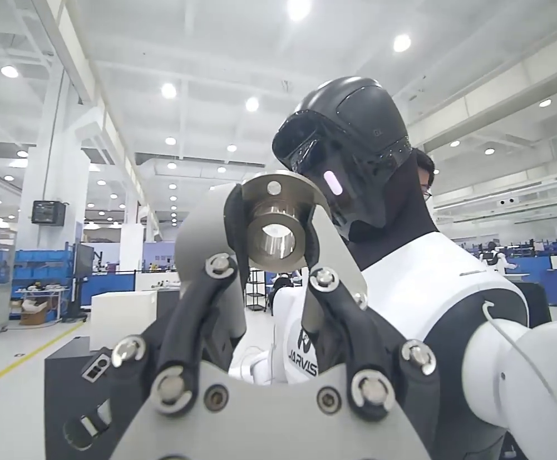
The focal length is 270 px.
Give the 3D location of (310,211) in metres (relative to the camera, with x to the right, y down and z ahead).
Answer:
(0.015, -0.009, 0.126)

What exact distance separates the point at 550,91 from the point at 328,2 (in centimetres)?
427.6

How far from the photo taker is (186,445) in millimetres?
54

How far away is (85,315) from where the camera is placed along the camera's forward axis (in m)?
5.920

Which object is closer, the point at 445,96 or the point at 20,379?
the point at 20,379

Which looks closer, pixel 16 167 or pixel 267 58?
pixel 267 58

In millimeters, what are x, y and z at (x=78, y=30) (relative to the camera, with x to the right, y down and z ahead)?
(-3136, -3115, 3671)

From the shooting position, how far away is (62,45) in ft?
11.435

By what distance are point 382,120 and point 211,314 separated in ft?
1.137

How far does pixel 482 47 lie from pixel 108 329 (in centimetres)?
610.8

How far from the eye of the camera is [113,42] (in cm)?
392.1

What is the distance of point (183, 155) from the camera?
7.114 metres

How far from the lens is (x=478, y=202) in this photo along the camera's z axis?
289.09 inches

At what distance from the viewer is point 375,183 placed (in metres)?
0.353

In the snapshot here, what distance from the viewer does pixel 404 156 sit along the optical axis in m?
0.357

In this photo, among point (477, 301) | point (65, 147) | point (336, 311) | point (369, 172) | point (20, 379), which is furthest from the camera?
point (65, 147)

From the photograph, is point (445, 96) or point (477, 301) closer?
point (477, 301)

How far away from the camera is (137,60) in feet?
14.063

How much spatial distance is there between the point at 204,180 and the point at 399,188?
8060 millimetres

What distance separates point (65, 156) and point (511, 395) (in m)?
6.656

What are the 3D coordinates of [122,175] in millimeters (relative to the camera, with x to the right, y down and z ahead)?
(-4230, -1458, 6916)

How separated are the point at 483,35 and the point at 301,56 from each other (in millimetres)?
2901

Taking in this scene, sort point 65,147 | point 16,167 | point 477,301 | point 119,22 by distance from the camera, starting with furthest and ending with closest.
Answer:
point 16,167
point 65,147
point 119,22
point 477,301
